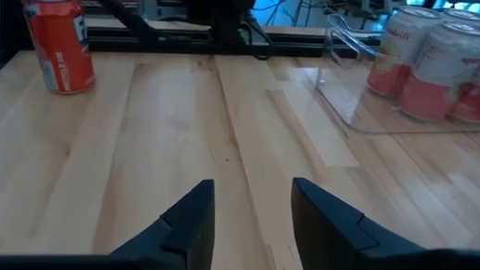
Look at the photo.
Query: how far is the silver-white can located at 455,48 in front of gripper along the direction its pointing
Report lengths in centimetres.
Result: ~28.2 centimetres
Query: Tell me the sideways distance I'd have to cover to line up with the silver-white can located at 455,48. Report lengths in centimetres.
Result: 27.4 centimetres right
